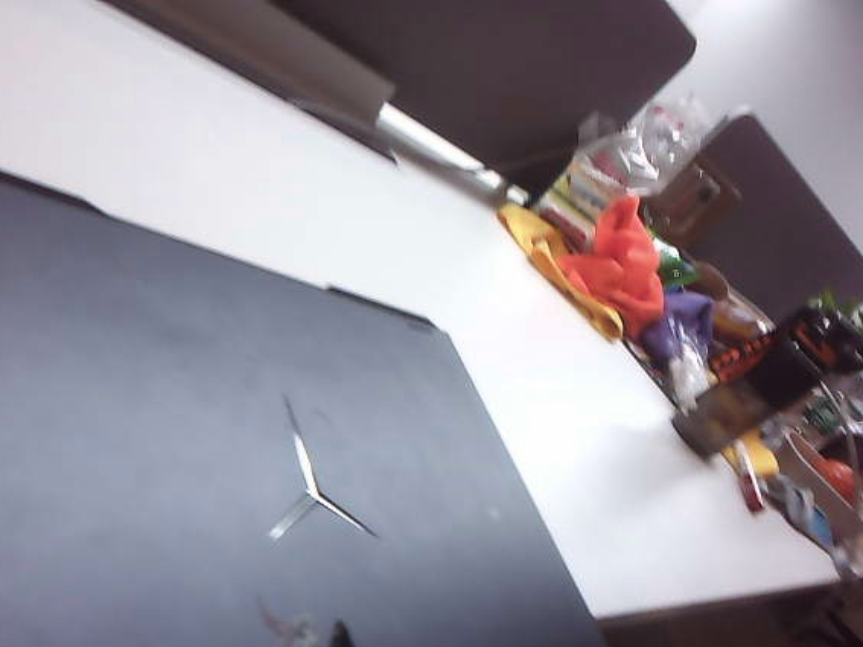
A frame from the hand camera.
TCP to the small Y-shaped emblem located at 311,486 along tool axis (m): 0.174
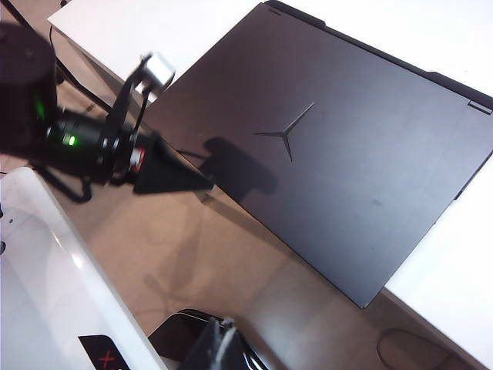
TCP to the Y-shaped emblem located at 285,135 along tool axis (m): 0.308
